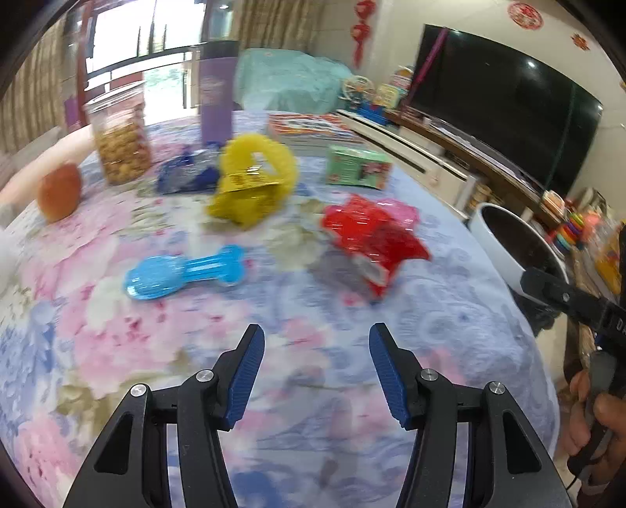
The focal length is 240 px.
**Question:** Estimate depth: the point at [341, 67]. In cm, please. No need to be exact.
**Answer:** 143 cm

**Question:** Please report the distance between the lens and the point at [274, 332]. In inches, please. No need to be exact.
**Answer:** 6 in

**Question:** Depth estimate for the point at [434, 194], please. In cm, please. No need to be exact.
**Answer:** 112 cm

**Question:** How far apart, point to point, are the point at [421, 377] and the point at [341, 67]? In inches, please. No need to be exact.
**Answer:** 83 in

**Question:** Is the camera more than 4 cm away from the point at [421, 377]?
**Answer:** yes

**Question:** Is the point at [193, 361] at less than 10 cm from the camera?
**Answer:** no

